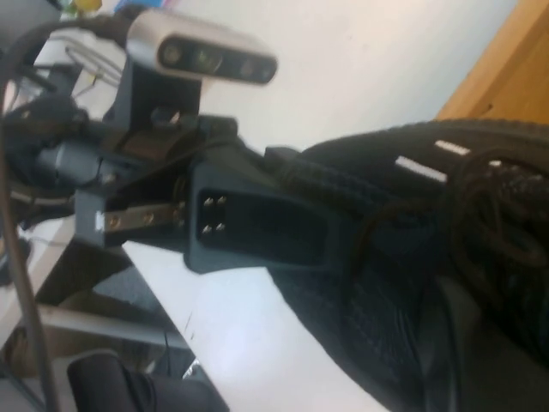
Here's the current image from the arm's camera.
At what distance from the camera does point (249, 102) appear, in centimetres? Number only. 70.7
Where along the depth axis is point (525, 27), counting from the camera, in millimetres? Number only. 356
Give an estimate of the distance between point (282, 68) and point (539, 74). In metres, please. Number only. 0.360
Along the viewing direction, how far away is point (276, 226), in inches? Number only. 8.1
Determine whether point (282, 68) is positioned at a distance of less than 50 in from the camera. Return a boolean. true
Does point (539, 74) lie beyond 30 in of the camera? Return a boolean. false
